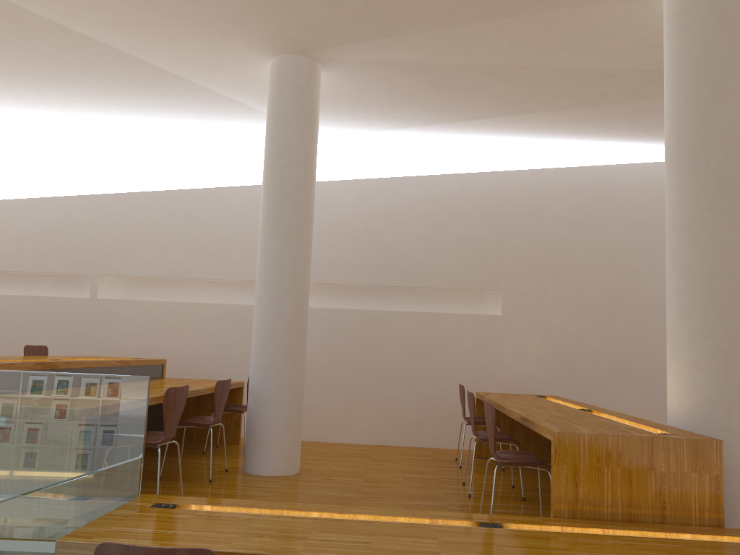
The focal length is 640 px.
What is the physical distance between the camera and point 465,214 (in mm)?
6799

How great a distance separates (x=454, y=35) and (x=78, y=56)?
10.7 feet

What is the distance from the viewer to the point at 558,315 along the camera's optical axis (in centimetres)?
662

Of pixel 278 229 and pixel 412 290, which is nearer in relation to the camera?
pixel 278 229

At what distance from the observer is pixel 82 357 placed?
557 centimetres

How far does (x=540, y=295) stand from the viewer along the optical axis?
6660 millimetres

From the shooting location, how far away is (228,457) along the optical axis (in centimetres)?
545

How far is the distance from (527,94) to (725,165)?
2340mm

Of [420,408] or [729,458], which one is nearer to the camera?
[729,458]

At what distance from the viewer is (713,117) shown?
353cm

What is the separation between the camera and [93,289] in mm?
6907

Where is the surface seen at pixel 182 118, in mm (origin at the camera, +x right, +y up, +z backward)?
(-1949, 1656, -6659)

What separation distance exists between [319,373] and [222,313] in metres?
1.21

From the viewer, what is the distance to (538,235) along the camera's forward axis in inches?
265

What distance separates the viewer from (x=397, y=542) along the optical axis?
94.7 inches

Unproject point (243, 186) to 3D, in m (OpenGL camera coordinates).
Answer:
(-1.37, 0.99, -6.96)

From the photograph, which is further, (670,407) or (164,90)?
(164,90)

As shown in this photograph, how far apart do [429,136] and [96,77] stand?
10.8 ft

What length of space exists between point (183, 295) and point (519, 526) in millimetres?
5165

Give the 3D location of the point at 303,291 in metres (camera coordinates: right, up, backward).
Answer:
(-0.51, -0.11, -4.98)

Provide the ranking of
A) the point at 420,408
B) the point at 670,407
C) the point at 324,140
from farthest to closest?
the point at 324,140 > the point at 420,408 > the point at 670,407

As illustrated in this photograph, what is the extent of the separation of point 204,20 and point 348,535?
3831 millimetres

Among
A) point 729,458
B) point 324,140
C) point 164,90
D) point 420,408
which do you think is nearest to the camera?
point 729,458
